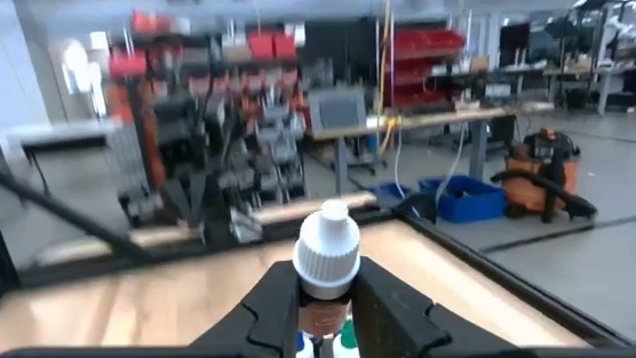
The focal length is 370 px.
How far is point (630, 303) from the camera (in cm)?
168.8
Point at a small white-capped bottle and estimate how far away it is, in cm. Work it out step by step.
Pixel: (328, 257)
Opposite edges: (297, 268), (359, 266)
Size in the image = sqrt((359 - 297)^2 + (268 - 266)^2) = 62 px
Real size: about 1.6 cm
Depth = focal length * real size / size in the image = 370 * 1.6 / 62 = 9.5 cm
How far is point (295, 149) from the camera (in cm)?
225.4
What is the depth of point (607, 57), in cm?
458.3
